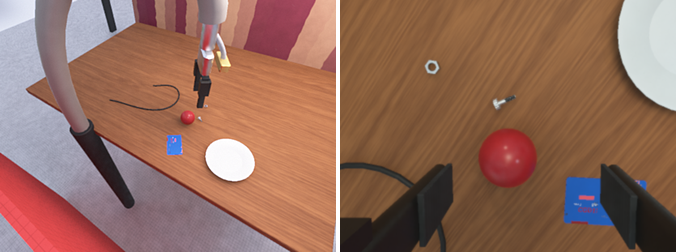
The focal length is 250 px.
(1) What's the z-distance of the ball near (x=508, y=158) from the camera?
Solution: 22.2 centimeters
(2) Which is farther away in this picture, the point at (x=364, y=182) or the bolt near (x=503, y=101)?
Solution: the point at (x=364, y=182)
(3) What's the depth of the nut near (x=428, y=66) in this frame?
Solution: 26.2 centimeters
